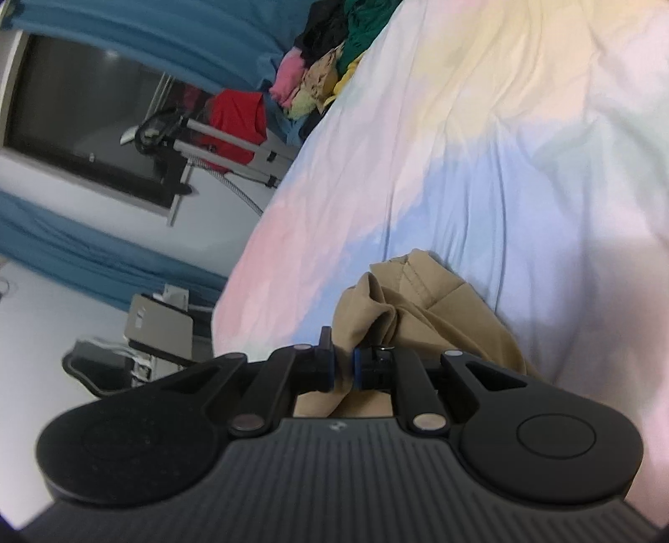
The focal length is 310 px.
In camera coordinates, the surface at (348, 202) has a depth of 0.381 m.
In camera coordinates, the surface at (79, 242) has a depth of 1.400 m.
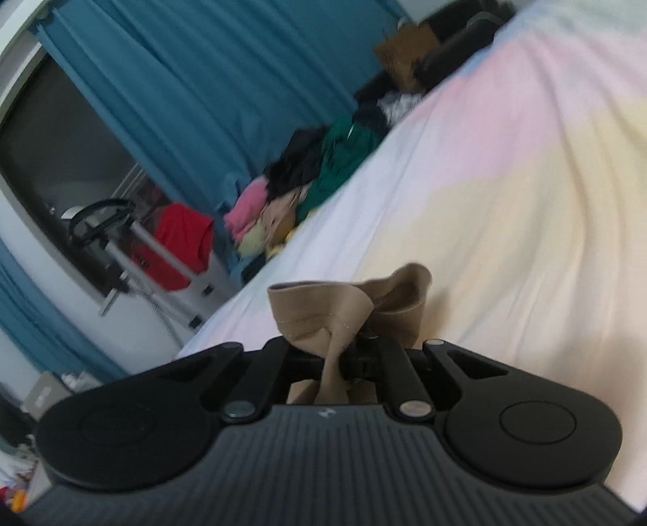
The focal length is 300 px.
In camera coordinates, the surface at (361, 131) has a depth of 0.879 m.
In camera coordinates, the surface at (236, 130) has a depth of 1.245 m.
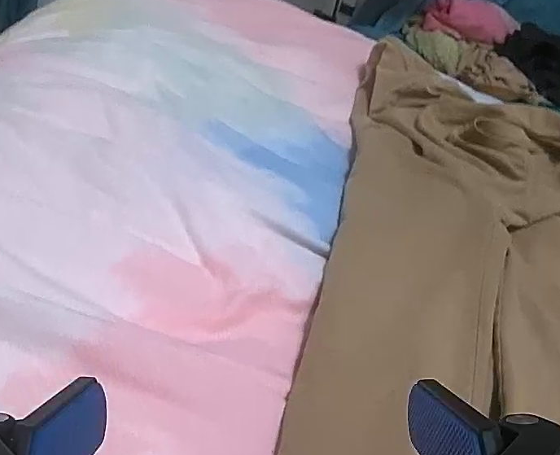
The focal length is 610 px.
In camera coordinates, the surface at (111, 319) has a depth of 0.280 m.
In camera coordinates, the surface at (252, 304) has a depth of 0.325 m.
